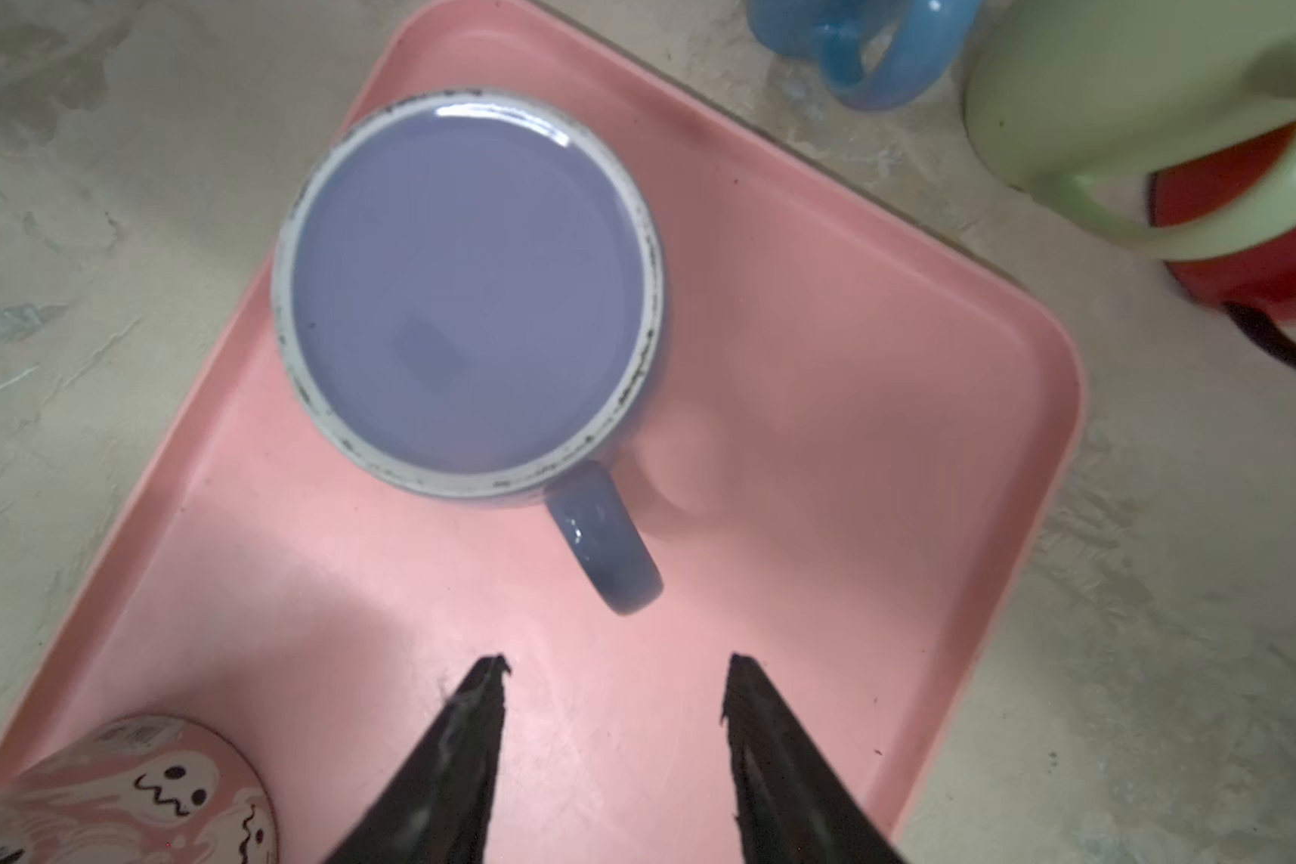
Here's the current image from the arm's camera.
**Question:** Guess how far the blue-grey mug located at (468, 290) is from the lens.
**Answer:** Approx. 10 cm.

